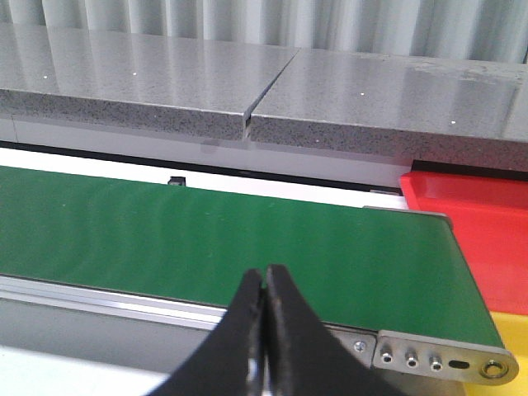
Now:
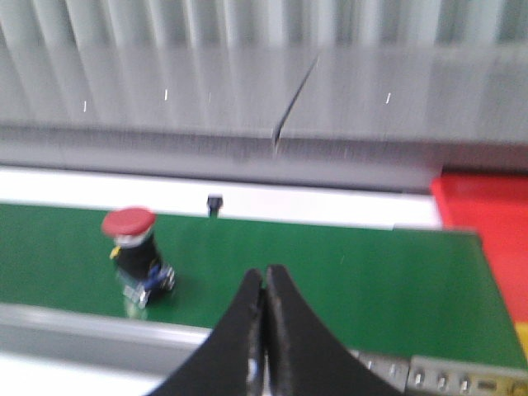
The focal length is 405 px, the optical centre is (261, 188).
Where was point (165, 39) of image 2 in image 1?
[139, 28]
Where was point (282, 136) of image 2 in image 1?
[254, 118]
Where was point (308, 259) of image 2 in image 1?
[273, 233]
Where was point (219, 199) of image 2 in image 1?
[182, 179]
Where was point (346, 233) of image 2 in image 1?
[314, 211]
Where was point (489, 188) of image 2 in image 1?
[459, 184]
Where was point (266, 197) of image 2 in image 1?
[233, 183]
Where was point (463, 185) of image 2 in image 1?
[433, 180]
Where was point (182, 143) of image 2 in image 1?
[147, 120]
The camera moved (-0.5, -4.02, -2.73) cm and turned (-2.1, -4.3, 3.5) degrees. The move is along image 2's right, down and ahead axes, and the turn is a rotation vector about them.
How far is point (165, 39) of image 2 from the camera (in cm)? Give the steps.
Same point in image 1: (139, 28)
Lens distortion: small
Without the rotation = (139, 28) rotated by (2.1, 4.3, -3.5) degrees = (160, 21)
Parallax in y = 21 - 39 = -18 px
Pixels from centre = 21 - 188 = -167 px
Depth = (focal length · move down - pixels from centre · move ahead) / parallax = (405 · (-4.02) - (-167) · (-2.73)) / (-18) = (-1628.1 - 455.91) / (-18) = -2084.01 / (-18) = 115.8 cm
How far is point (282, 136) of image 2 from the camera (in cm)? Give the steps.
Same point in image 1: (254, 118)
Lens distortion: small
Without the rotation = (254, 118) rotated by (2.1, 4.3, -3.5) degrees = (280, 102)
Parallax in y = 102 - 136 = -34 px
Pixels from centre = 102 - 188 = -86 px
Depth = (focal length · move down - pixels from centre · move ahead) / parallax = (405 · (-4.02) - (-86) · (-2.73)) / (-34) = (-1628.1 - 234.78) / (-34) = -1862.88 / (-34) = 54.8 cm
